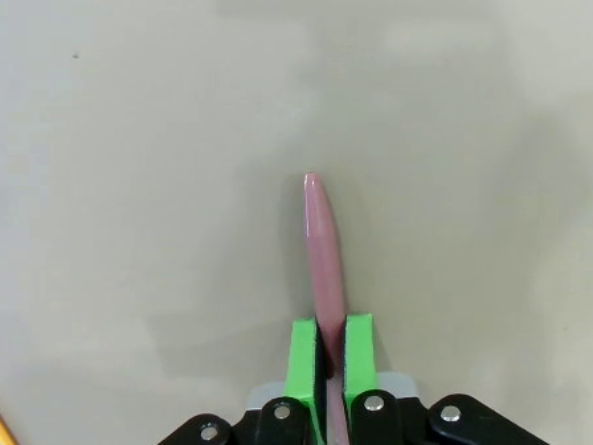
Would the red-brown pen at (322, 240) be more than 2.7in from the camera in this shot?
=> Yep.
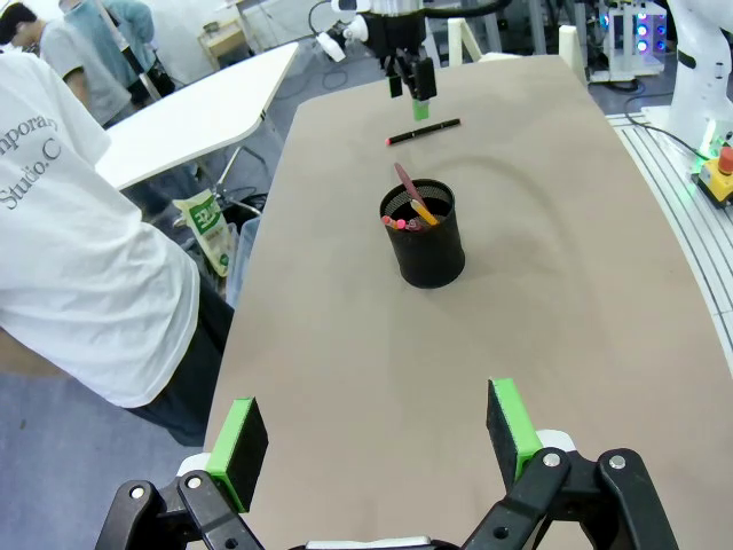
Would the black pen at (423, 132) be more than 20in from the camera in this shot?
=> Yep.
